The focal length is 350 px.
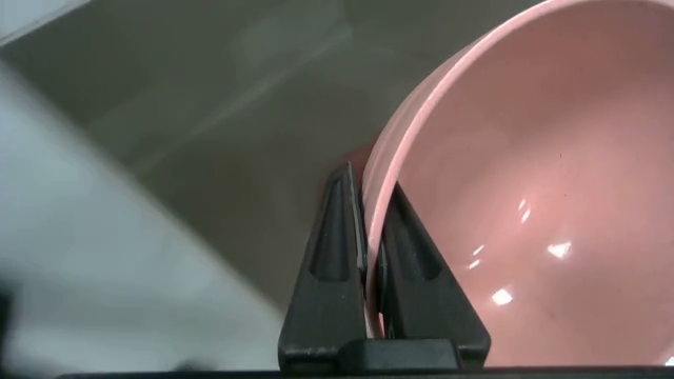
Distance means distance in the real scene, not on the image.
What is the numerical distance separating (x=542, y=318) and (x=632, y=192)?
0.065 m

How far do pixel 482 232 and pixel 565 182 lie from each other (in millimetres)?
41

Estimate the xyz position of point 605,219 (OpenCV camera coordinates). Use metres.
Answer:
(0.116, 0.011, 0.148)

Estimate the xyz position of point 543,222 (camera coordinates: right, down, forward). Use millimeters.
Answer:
(94, 12, 156)

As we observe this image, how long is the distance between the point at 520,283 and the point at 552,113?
0.075 metres

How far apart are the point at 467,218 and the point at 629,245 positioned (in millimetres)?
69

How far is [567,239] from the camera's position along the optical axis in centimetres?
15.4

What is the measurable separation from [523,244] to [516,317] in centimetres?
3.2

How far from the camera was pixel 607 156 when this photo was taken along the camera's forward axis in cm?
14.1

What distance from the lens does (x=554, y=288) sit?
0.153 metres

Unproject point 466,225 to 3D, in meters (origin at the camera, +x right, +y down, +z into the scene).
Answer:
(0.056, 0.013, 0.151)

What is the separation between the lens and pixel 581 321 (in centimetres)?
14.8

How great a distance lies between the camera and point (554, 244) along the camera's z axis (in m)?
0.156

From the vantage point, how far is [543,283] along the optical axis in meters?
0.154

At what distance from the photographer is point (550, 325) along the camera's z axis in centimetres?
15.0

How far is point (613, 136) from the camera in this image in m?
0.138

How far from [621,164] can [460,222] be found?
69mm

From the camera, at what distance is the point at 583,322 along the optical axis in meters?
0.148
